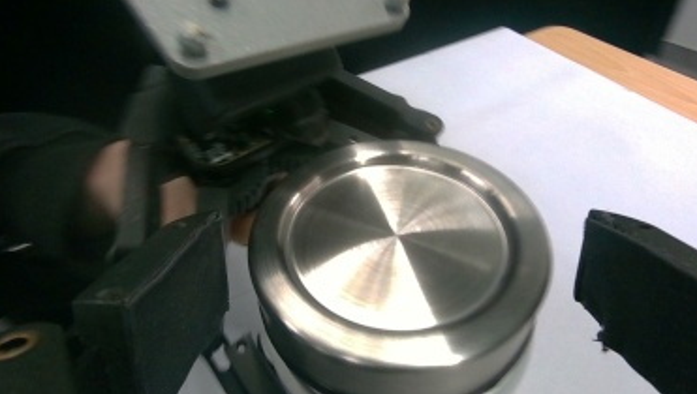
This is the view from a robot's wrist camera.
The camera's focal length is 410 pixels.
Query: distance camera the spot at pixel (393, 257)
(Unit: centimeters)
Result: 8.6 cm.
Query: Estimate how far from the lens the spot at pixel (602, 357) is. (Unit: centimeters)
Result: 23.2 cm.
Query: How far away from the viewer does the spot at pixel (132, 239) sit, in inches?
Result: 4.0 in.
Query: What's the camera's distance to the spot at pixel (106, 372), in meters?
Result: 0.069 m.
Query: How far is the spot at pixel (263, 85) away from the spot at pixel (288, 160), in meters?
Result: 0.040 m.
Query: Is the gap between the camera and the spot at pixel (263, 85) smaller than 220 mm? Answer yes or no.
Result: Yes.
